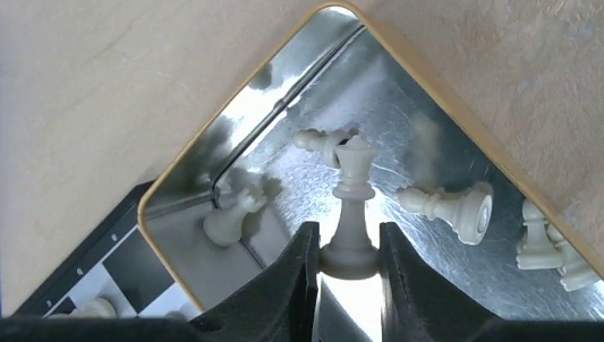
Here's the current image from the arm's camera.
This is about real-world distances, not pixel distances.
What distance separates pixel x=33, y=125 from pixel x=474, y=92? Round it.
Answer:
9 inches
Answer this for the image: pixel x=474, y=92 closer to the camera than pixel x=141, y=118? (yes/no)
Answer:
Yes
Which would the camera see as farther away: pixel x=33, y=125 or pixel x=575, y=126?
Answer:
Pixel x=33, y=125
